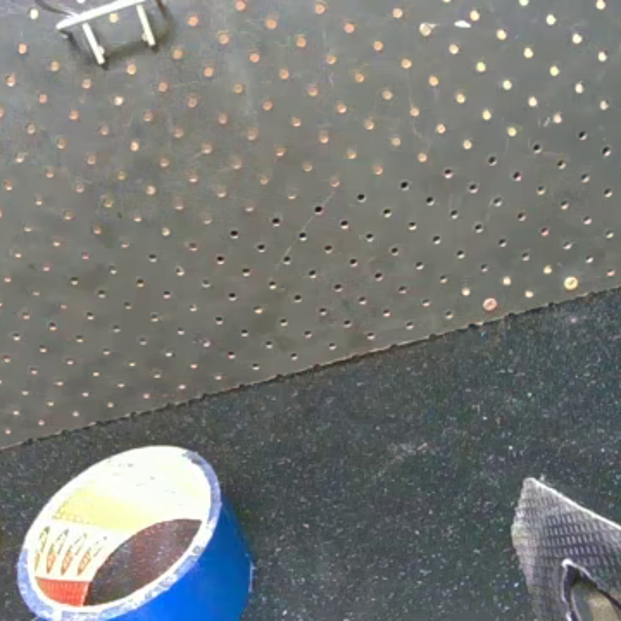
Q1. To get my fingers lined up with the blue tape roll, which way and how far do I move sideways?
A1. Left 2.4 cm.

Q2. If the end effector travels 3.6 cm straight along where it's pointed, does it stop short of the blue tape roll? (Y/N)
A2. Y.

